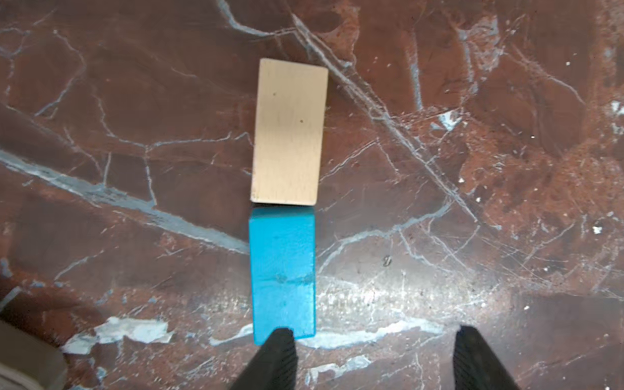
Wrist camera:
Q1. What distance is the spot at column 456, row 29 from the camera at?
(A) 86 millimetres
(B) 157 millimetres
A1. B

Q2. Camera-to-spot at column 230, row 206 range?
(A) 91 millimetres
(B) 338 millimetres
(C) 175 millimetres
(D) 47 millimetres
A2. C

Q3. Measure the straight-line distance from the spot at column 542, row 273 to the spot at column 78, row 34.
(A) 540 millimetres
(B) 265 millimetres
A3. B

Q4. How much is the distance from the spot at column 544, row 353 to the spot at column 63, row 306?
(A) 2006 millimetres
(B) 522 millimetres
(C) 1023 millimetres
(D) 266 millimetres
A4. D

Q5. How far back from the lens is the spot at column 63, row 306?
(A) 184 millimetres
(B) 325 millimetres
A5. A

